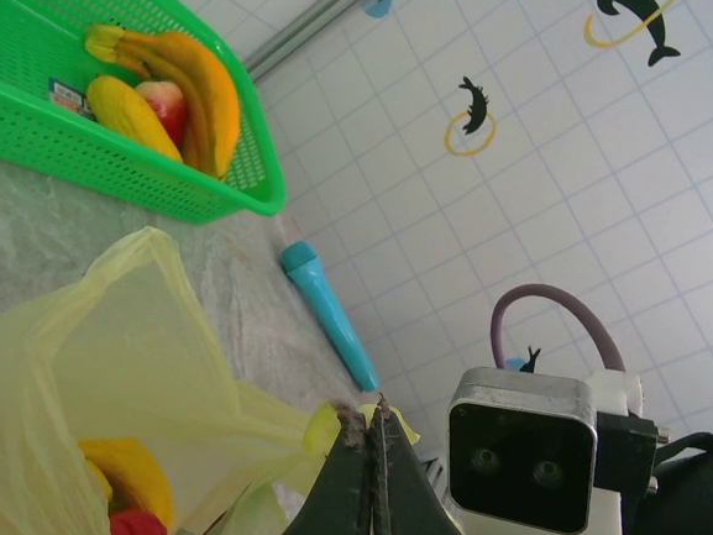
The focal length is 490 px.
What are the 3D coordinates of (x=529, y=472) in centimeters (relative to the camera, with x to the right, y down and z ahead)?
(5.3, 6.3, 14.6)

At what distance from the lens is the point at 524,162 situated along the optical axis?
2.343 ft

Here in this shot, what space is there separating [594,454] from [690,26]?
2.356 ft

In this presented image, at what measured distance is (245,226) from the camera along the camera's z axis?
0.635 metres

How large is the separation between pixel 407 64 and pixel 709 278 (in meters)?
0.534

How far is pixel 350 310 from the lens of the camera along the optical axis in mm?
831

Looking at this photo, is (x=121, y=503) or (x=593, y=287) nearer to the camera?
(x=121, y=503)

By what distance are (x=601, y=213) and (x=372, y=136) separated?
0.367 meters

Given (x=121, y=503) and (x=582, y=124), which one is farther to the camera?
(x=582, y=124)

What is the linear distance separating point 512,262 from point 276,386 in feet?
1.326

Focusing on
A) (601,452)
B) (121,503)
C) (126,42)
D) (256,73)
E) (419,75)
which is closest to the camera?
(601,452)

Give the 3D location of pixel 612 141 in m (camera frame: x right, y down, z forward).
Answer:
(0.358, -0.176, 0.670)

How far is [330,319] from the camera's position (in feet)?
2.190

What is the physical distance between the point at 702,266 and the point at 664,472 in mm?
554

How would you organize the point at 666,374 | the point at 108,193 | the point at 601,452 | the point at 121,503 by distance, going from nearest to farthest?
the point at 601,452 → the point at 121,503 → the point at 108,193 → the point at 666,374

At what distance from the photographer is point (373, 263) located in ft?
2.657

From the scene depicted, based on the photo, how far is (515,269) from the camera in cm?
73.1

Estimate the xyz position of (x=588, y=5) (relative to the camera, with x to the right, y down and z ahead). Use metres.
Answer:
(0.323, -0.364, 0.666)

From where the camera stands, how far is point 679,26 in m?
0.631

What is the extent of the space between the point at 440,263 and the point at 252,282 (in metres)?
0.317

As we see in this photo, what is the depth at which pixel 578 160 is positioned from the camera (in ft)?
2.255

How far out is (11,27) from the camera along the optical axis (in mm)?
447

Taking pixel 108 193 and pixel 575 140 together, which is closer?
pixel 108 193
